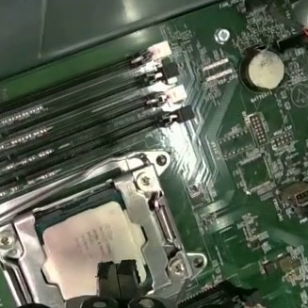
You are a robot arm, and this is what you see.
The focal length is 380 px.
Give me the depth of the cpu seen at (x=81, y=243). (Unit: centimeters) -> 17.0 centimeters
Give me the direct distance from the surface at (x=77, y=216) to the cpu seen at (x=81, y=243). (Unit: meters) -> 0.013 meters
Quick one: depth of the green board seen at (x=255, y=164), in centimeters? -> 20.5 centimeters
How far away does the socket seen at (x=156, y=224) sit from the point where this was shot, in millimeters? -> 184 millimeters
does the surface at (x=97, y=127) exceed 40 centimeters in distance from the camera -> no
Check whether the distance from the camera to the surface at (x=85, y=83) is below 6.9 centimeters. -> no
